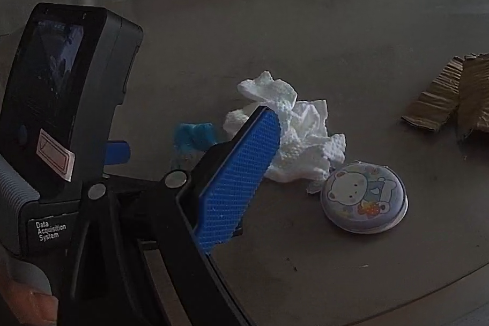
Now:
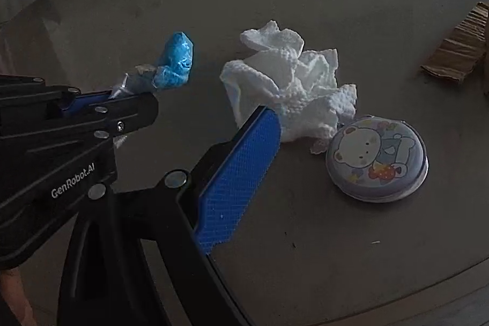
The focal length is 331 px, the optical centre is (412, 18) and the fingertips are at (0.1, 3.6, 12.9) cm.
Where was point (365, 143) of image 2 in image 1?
[354, 185]
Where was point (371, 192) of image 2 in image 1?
[360, 225]
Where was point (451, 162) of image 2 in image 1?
[428, 201]
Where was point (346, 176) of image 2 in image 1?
[338, 212]
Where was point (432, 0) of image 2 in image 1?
[412, 53]
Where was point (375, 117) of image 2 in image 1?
[361, 162]
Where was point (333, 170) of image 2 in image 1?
[327, 207]
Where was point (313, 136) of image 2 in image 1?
[309, 178]
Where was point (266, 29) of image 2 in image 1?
[260, 79]
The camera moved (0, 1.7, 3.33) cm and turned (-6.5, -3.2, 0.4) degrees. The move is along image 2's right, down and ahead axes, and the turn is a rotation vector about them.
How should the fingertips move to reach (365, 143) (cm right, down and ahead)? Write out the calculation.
In image 1: (354, 185)
Lens distortion: too large to triangulate
Depth ≈ 17.6 cm
Right of the camera ≈ -2.6 cm
Down from the camera ≈ 7.1 cm
From the fingertips = (right, down, depth) − fingertips = (-2.6, 7.1, 17.6) − (0.1, 3.6, 12.9) = (-2.7, 3.5, 4.7) cm
Would closing now pinch that exact spot? no
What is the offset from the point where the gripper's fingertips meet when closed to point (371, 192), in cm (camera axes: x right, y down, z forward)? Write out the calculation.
In image 1: (360, 225)
Lens distortion: too large to triangulate
Depth ≈ 15.3 cm
Right of the camera ≈ -2.1 cm
Down from the camera ≈ 9.0 cm
From the fingertips = (right, down, depth) − fingertips = (-2.1, 9.0, 15.3) − (0.1, 3.6, 12.9) = (-2.2, 5.4, 2.4) cm
Would closing now pinch that exact spot? no
